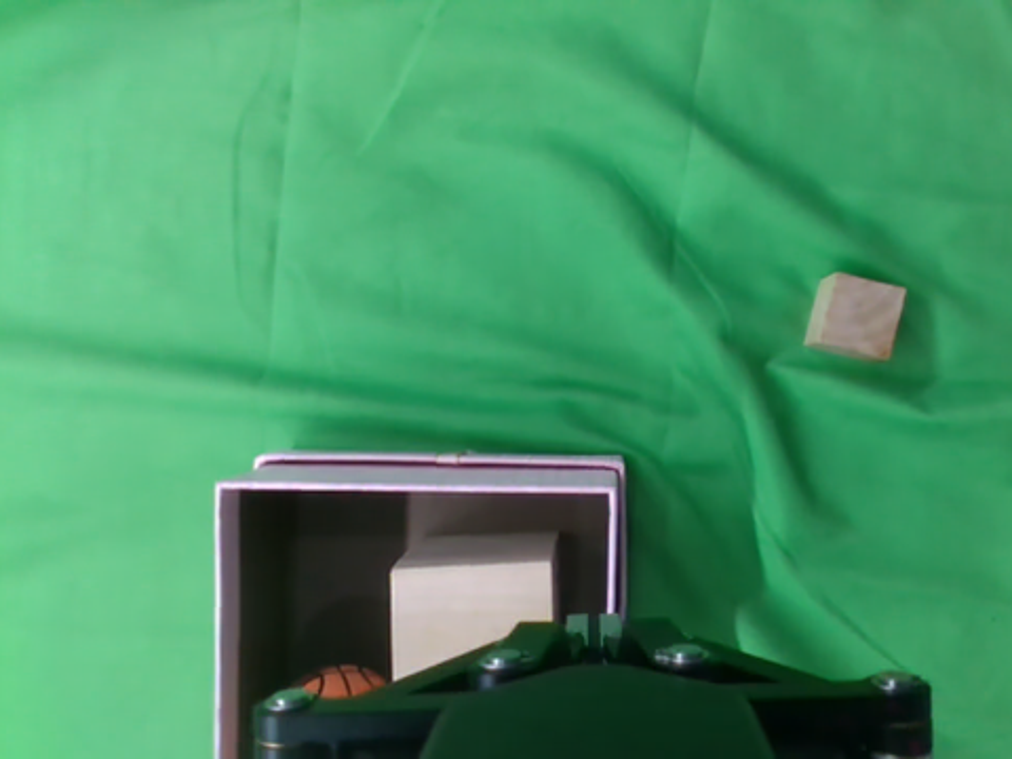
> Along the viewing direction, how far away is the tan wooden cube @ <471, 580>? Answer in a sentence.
The estimated depth of the tan wooden cube @ <471, 580> from the camera is 0.359m.
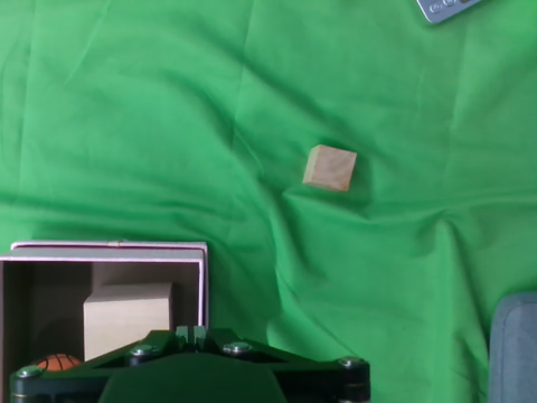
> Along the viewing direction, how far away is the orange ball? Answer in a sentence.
The estimated depth of the orange ball from the camera is 0.382m.
